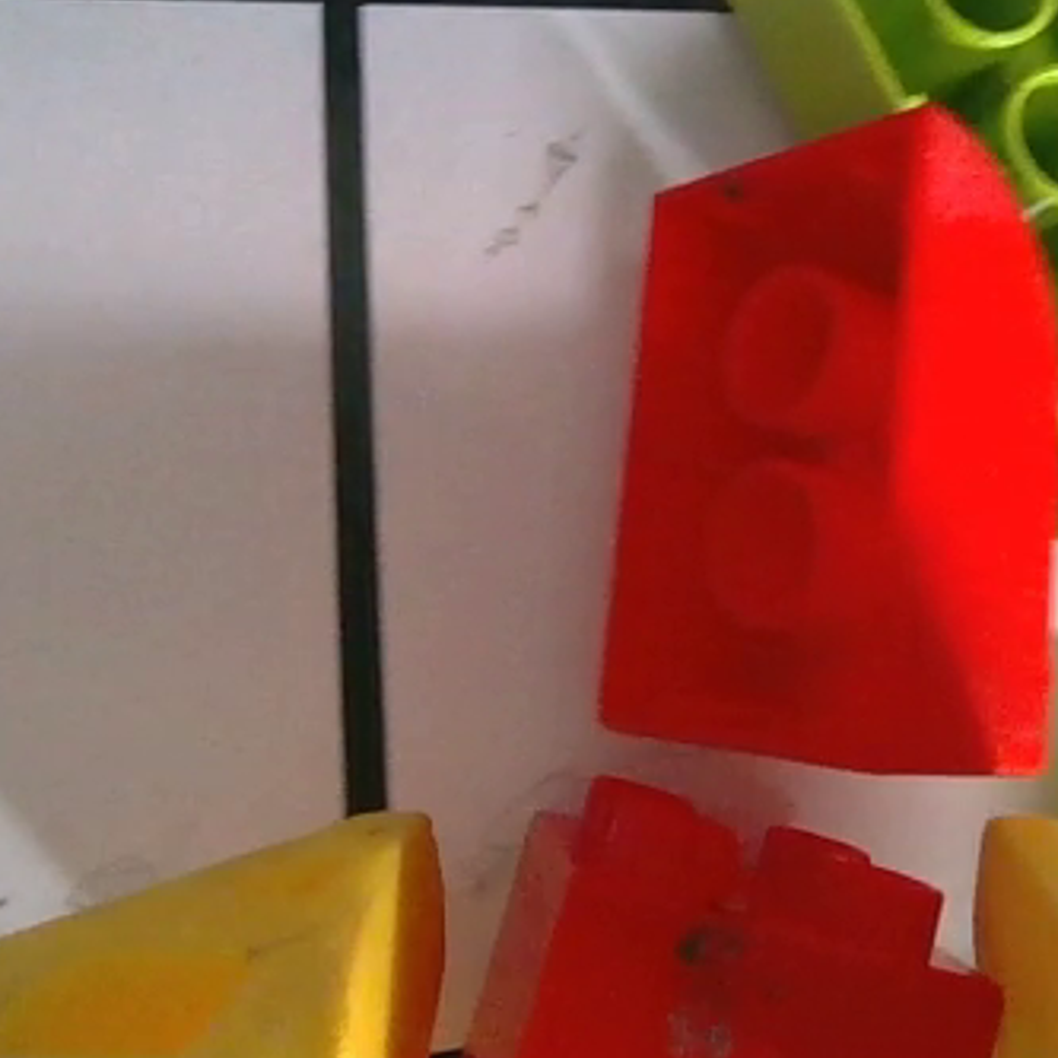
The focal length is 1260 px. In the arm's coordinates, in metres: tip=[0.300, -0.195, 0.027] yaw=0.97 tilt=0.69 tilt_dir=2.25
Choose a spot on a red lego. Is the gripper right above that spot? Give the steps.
Red lego: pixel (741, 1021)
Spot straight below the gripper: (705, 877)
Error right in the image: about 0.001 m
Error up in the image: about -0.008 m
Image right, in the arm's axes = (cos(yaw), sin(yaw)) = (cos(0.97), sin(0.97)) = (0.565, 0.825)
Image up, in the arm's axes = (-sin(yaw), cos(yaw)) = (-0.825, 0.565)
Move = error right * image right + error up * image up = 0.001 * (0.565, 0.825) + (-0.008) * (-0.825, 0.565) = (0.007, -0.004) m
Target = tip + move = (0.300, -0.195) + (0.007, -0.004) = (0.307, -0.199) m
Distance to move = sqrt(0.007^2 + (-0.004)^2) = 0.008 m
Lined up (within 0.02 m)? 0.008 < 0.02, so yes
